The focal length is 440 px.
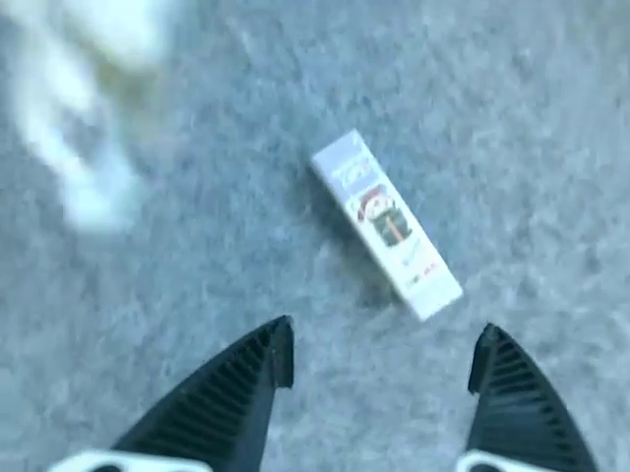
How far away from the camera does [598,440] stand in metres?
0.15

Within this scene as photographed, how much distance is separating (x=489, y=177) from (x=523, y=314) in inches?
1.84

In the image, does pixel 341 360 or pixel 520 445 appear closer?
pixel 520 445

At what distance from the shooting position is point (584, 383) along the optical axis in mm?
149

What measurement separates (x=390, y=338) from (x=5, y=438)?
12.3 centimetres

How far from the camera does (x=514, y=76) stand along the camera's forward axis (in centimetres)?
15.0

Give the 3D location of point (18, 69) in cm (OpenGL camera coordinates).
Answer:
(-9.5, 5.2, -13.6)

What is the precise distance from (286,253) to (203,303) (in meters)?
0.03

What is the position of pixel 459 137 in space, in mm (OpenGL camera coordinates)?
(44, 33, -147)

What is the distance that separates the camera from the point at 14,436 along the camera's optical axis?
0.443 ft

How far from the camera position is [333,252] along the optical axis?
143 millimetres

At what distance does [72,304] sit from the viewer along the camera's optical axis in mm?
137

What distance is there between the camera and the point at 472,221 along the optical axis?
0.482 feet

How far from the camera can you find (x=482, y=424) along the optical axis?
0.270 feet

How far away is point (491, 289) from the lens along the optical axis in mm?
147

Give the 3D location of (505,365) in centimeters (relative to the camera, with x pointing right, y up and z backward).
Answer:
(4.0, -2.9, -9.9)

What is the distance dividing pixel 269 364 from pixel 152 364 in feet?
0.17

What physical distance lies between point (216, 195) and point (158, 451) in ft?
0.27

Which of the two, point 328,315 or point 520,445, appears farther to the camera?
point 328,315

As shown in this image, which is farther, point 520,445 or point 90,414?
point 90,414

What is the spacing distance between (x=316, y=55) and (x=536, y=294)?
10.7cm
